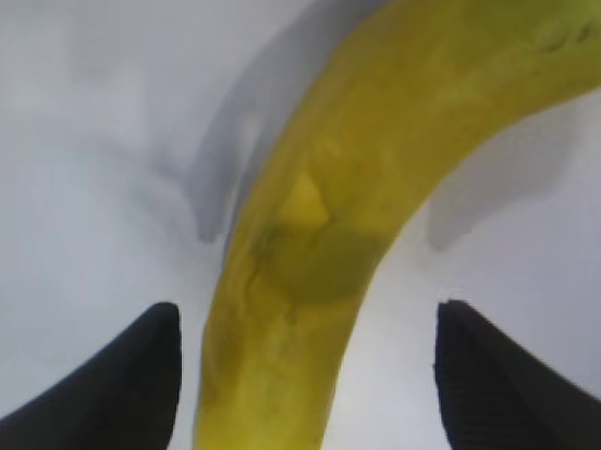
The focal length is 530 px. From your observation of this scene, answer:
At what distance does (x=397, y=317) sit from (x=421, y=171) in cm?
5.9

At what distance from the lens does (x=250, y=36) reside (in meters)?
0.132

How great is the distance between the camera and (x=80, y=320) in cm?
15.8

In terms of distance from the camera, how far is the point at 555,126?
0.445 ft

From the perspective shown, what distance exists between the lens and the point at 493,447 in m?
0.091

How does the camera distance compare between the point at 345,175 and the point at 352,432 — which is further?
the point at 352,432

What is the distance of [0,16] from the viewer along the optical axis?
134 millimetres

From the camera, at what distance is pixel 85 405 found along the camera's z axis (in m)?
0.079

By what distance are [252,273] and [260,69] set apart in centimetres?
5.4

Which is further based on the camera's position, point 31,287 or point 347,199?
point 31,287

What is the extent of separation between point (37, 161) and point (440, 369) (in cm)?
11.5

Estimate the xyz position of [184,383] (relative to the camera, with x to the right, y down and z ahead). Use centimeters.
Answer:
(-3.5, 4.7, 16.3)

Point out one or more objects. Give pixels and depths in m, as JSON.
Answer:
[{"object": "banana", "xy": [319, 238], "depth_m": 0.108}]

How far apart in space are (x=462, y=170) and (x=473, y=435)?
0.067m

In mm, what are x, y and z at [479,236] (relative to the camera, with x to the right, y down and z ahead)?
(48, 3, 145)

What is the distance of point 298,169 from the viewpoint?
107 millimetres

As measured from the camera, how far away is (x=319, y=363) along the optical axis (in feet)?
0.387

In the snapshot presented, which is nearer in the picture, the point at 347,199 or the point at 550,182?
the point at 347,199
